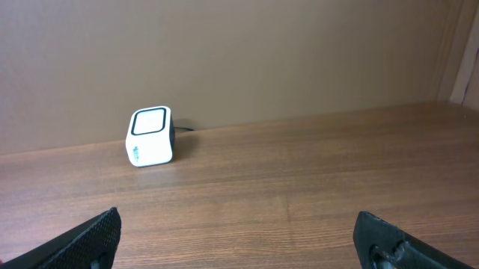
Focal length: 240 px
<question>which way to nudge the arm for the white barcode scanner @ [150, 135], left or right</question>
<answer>Left, judging by the image.</answer>
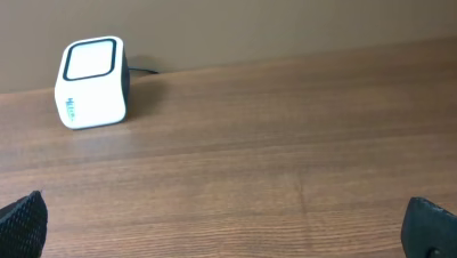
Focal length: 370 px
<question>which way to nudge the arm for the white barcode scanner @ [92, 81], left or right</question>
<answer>Left, judging by the image.</answer>
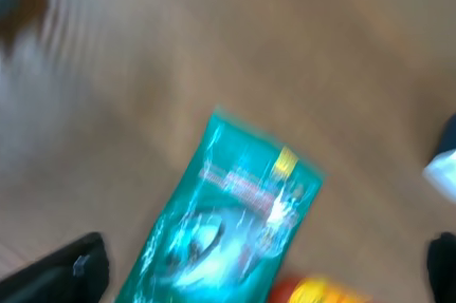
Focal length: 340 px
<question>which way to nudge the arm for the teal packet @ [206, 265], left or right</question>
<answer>Left, judging by the image.</answer>
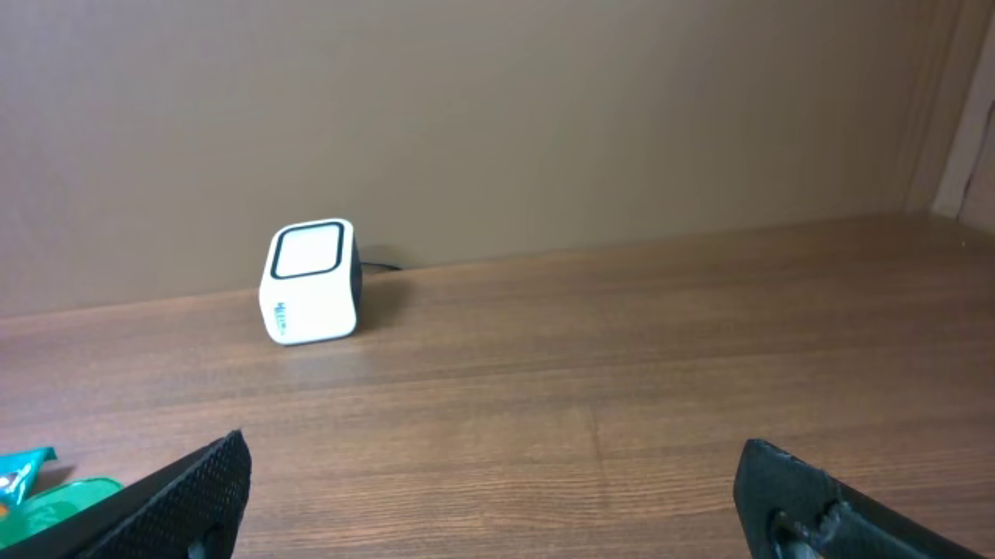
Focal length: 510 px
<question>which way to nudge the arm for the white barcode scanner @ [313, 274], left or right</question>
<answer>Left, judging by the image.</answer>
